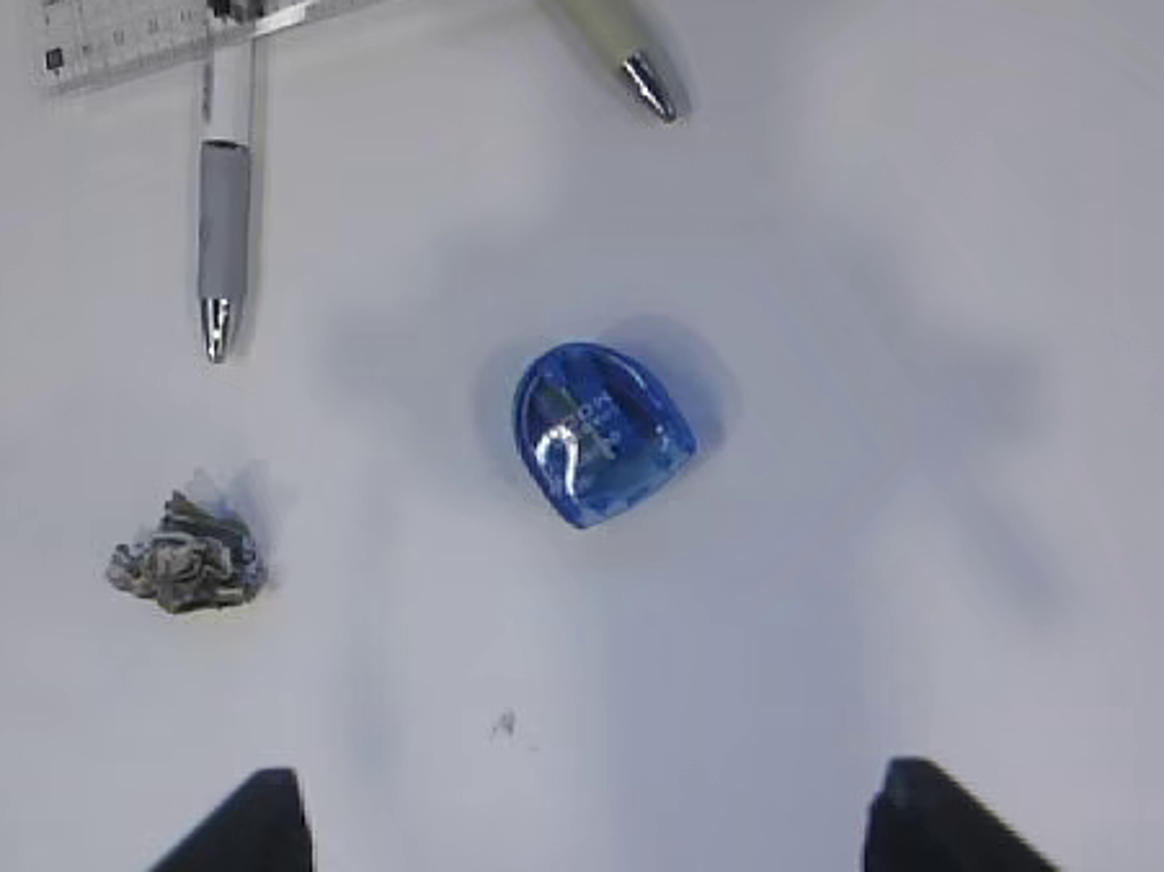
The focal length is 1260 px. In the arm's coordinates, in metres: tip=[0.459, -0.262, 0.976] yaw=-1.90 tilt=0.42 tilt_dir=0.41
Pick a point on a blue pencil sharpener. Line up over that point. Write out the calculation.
Blue pencil sharpener: pixel (600, 429)
Where the gripper would land: (790, 554)
Error right in the image ≈ -0.043 m
Error up in the image ≈ 0.030 m
Image right, in the arm's axes = (cos(yaw), sin(yaw)) = (cos(-1.90), sin(-1.90)) = (-0.323, -0.946)
Image up, in the arm's axes = (-sin(yaw), cos(yaw)) = (0.946, -0.323)
Move = error right × image right + error up × image up = -0.043 × (-0.323, -0.946) + 0.030 × (0.946, -0.323) = (0.042, 0.031) m
Target = tip + move = (0.459, -0.262) + (0.042, 0.031) = (0.501, -0.231) m
Distance to move = √(0.042² + 0.031²) = 0.052 m
Already lined up (within 0.02 m)? 0.052 ≥ 0.02, so no
